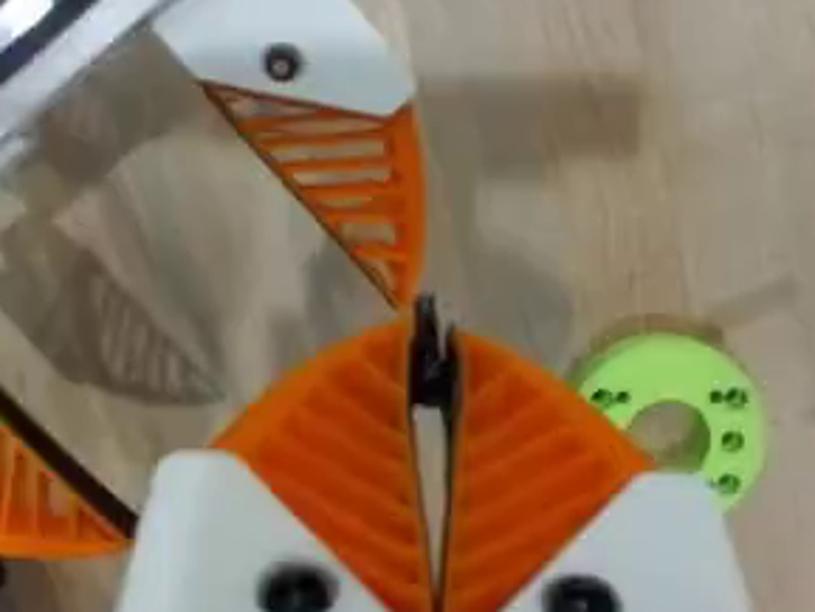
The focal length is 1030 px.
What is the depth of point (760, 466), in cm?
44.4
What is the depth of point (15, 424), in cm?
26.7
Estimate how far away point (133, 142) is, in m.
0.413
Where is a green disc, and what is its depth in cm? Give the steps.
Pixel: (652, 370)
Endpoints: (616, 342), (761, 468)
Size in pixels = √((761 - 616)² + (468 - 342)²) = 192 px
True size ≈ 8.5 cm
Distance from the camera = focal length · true size / size in pixels = 1030 · 8.5 / 192 = 45.6 cm
